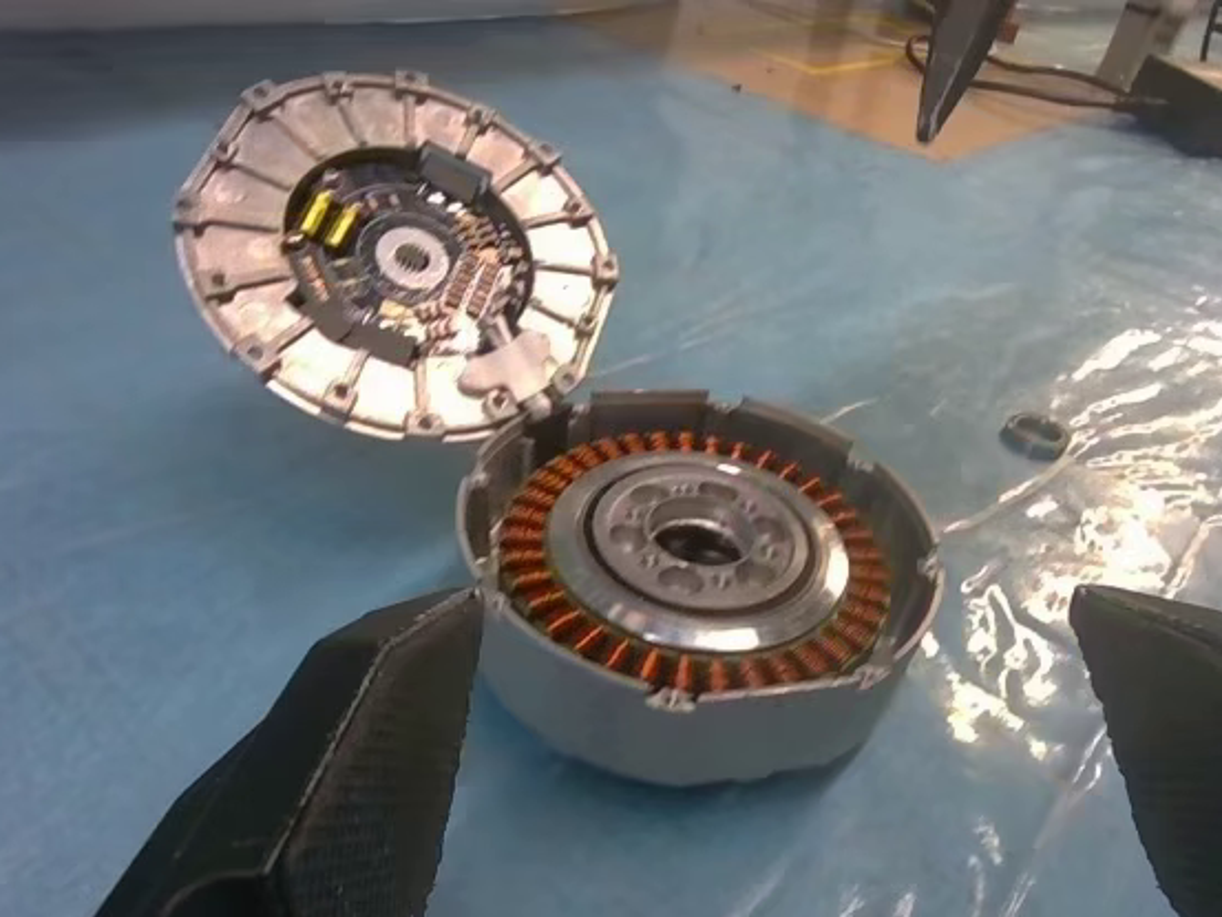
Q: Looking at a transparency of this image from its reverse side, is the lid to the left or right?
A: Right.
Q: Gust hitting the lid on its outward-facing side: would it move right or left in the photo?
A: Right.
